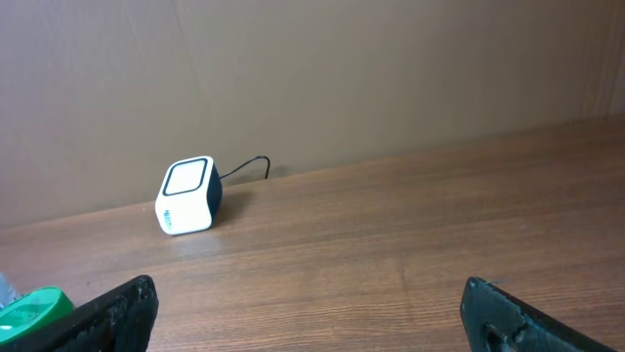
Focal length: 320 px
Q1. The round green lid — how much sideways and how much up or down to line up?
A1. 0.249 meters left and 0.161 meters down, roughly.

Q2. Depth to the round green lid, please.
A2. 0.293 meters, roughly.

